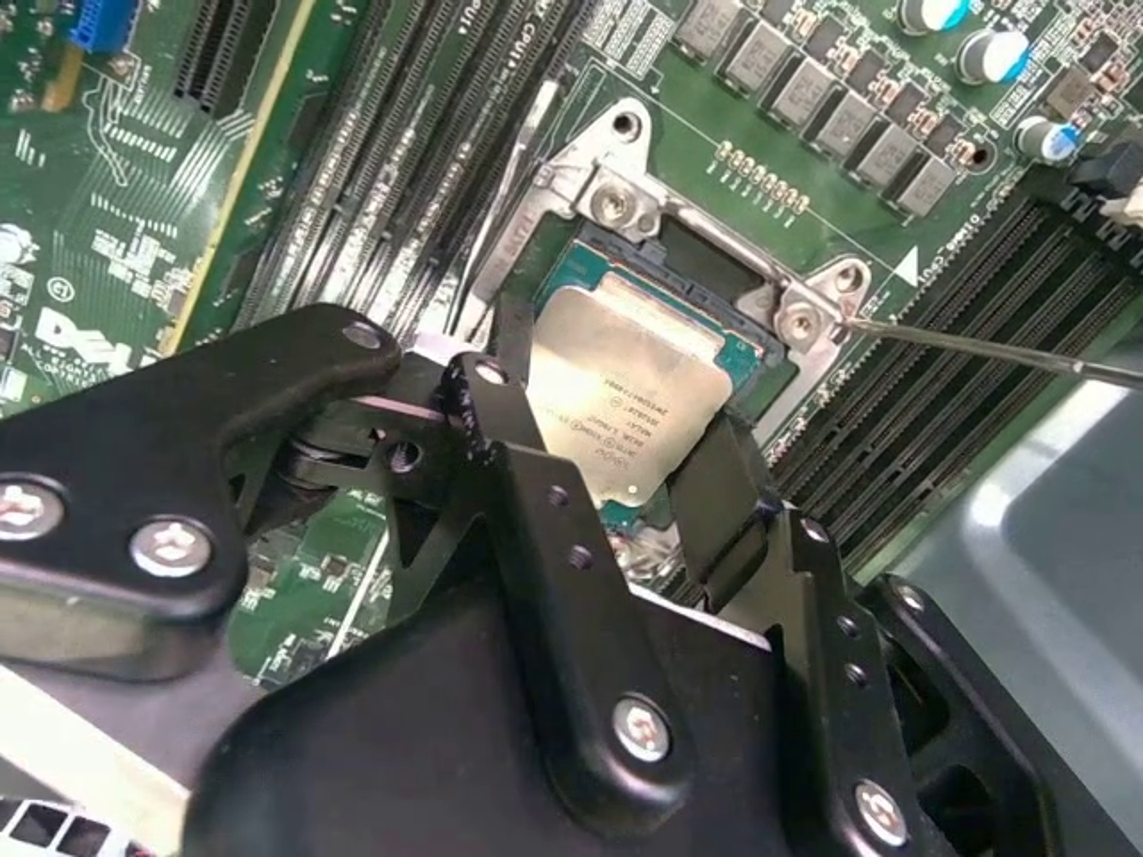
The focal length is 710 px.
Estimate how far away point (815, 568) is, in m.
0.11
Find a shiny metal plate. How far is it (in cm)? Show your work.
Location: (629, 388)
Edges: (536, 328), (694, 445)
Size in pixels = √((694 - 536)² + (445 - 328)²) = 197 px
Real size ≈ 4.2 cm
Depth = focal length × real size / size in pixels = 710 × 4.2 / 197 = 15.1 cm
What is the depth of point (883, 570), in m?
0.18
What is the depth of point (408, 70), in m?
0.13
